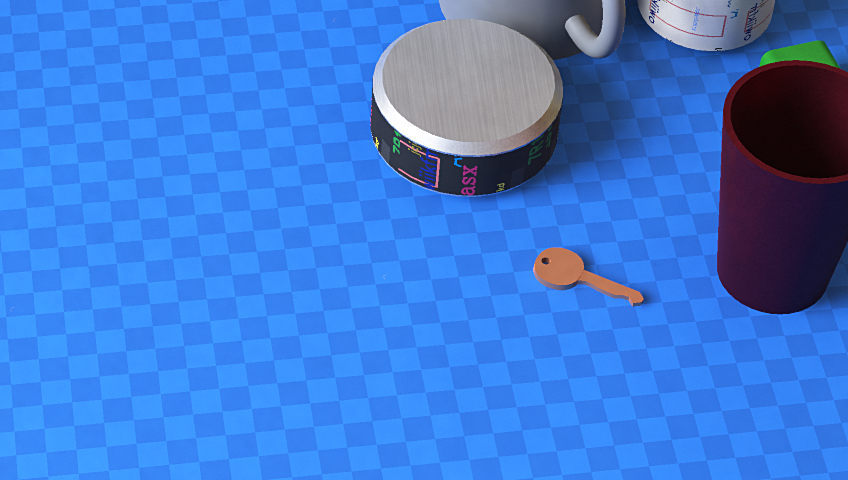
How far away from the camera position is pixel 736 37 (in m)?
1.217

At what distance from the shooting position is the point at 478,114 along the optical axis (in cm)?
114.5

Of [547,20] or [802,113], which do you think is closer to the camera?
[802,113]

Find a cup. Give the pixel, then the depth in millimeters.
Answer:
[771,207], 1066 millimeters

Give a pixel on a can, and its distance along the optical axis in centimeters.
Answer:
(466,107), 114.8 centimeters

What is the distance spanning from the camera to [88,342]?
1095 millimetres

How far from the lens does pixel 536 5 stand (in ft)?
3.909

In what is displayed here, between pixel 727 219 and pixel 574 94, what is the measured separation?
136 millimetres

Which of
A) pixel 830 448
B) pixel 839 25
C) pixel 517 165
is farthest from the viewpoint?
pixel 839 25

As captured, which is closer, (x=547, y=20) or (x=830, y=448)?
(x=830, y=448)

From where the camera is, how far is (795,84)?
1097 millimetres

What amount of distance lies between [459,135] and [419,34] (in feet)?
0.211

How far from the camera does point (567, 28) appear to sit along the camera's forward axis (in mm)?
1203

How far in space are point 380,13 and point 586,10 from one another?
10.0 centimetres

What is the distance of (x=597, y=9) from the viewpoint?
3.966 ft

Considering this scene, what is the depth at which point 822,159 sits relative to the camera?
1118mm

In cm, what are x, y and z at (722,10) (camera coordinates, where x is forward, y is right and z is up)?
(120.1, 13.7, 10.6)

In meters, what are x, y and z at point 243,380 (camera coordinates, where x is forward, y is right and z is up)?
(1.086, -0.075, -0.058)

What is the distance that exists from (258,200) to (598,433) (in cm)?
19.0
